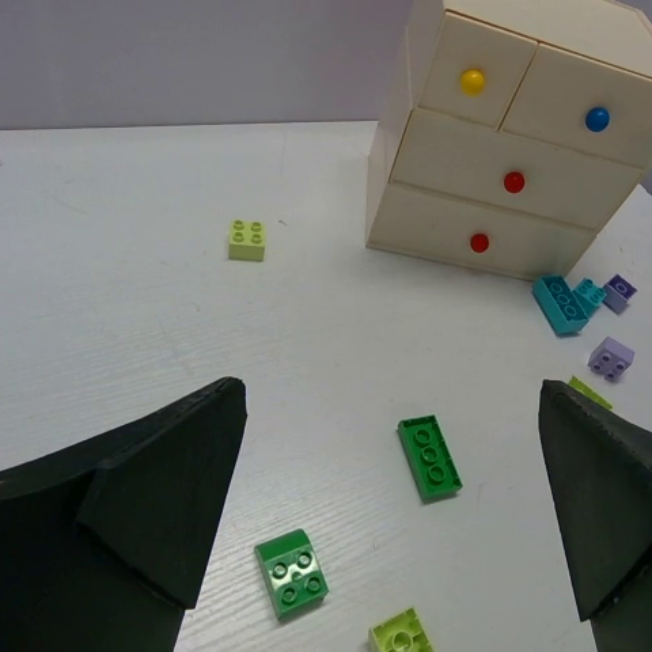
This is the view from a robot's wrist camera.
To keep the red knob @ <514, 182> in view, which half of the photo should you cover, the left or right?
Answer: left
Scanning the image from left to right, is the lilac brick @ <610, 359> passed before the yellow knob @ <470, 80>?
Answer: no
Which half of the photo should I crop off to keep the blue knob @ <598, 118>, left or right?
Answer: left
Picture this frame reflected across its vertical center line. On which side of the yellow knob @ <470, 80>, right or left, does the blue knob @ <598, 118> land?
Answer: left
With x counting up from the image's left edge, would assigning the dark green brick @ <423, 440>'s x to the lilac brick @ <610, 359> by mistake give an x that is too small or too large?
Answer: too small
